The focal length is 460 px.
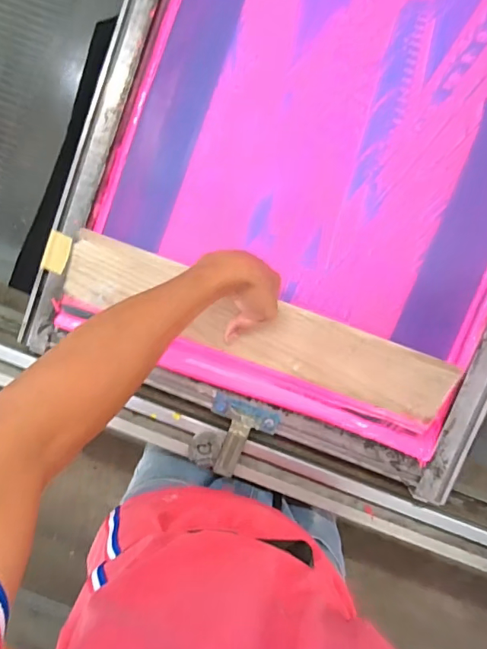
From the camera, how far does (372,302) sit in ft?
1.898

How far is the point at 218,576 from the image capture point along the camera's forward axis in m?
0.369

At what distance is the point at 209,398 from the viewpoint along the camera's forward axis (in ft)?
1.913

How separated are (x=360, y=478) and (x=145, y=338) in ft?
1.285

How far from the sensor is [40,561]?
1.364m

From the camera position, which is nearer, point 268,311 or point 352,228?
point 268,311

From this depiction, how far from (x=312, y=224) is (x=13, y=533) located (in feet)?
1.461

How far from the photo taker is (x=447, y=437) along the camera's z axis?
0.560 meters

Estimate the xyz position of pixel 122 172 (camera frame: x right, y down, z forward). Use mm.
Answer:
(-152, -192, 581)

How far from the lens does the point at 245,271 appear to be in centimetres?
44.7

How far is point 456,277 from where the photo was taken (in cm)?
56.8

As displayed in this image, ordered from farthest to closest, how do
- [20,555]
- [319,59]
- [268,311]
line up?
[319,59] → [268,311] → [20,555]

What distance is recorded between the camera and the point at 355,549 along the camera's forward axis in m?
1.527

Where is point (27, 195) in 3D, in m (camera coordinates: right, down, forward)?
(-0.281, -0.167, 0.597)

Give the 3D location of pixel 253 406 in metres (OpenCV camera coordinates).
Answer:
(0.013, 0.102, 0.575)

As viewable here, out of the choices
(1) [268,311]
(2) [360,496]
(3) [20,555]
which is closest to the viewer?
(3) [20,555]

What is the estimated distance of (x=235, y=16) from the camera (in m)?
0.552

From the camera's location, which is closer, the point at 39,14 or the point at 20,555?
the point at 20,555

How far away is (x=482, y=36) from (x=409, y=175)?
0.560 feet

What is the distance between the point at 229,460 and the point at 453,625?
4.081 feet

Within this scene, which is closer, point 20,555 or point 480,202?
point 20,555

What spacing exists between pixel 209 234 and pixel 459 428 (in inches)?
15.16

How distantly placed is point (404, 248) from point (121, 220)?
0.356m
